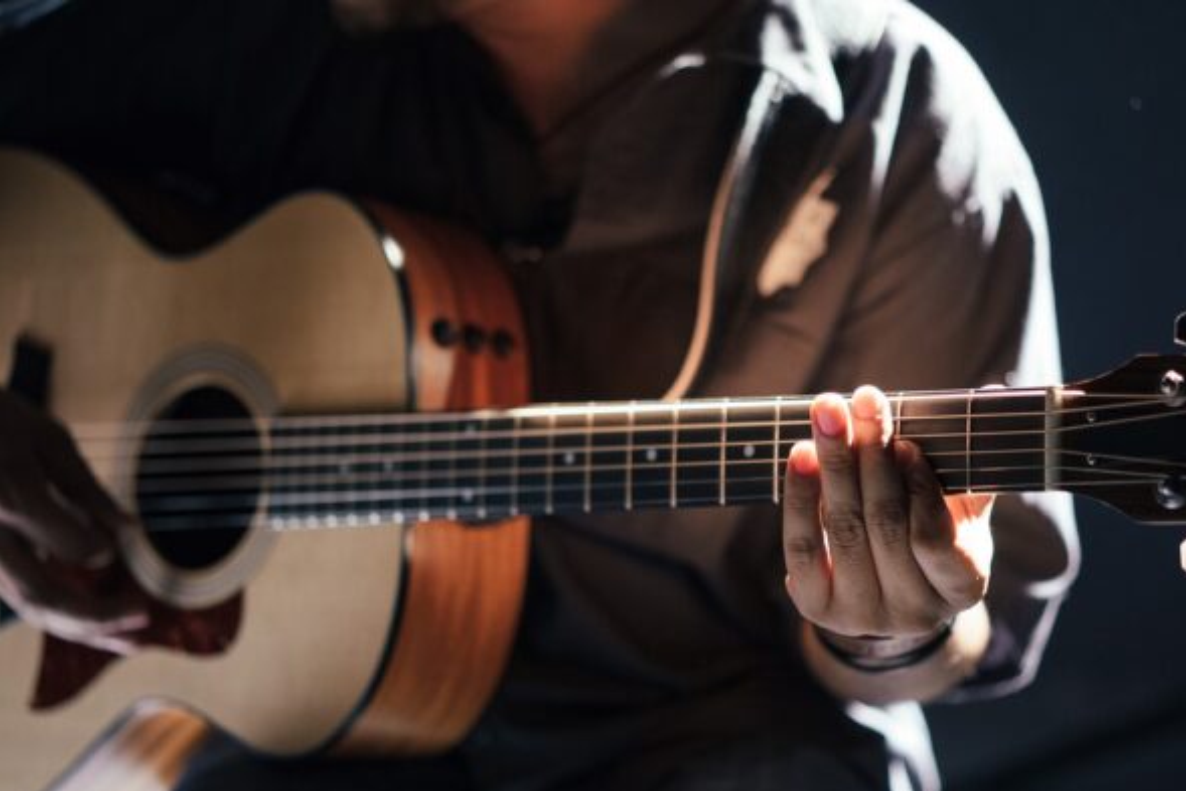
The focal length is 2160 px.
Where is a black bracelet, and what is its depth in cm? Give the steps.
Location: (886, 661)
Opposite edges: (828, 653), (945, 645)
Size in pixels = √((945 − 828)² + (653 − 645)²) = 117 px
True size ≈ 6.1 cm
Distance = focal length × true size ÷ size in pixels = 2160 × 6.1 ÷ 117 = 112.6 cm
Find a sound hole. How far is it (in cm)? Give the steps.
Location: (200, 478)
Opposite edges: (186, 568), (212, 387)
Size in pixels = √((212 − 186)² + (568 − 387)²) = 183 px
True size ≈ 10.5 cm
Distance = focal length × true size ÷ size in pixels = 2160 × 10.5 ÷ 183 = 123.9 cm
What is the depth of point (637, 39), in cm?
125.4
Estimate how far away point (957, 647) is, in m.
1.135
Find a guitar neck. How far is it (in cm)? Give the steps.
Location: (619, 455)
Opposite edges: (268, 473), (1048, 431)
Size in pixels = √((1048 − 268)² + (473 − 431)²) = 781 px
True size ≈ 39.6 cm
Distance = focal length × true size ÷ size in pixels = 2160 × 39.6 ÷ 781 = 109.5 cm
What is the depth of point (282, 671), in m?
1.184
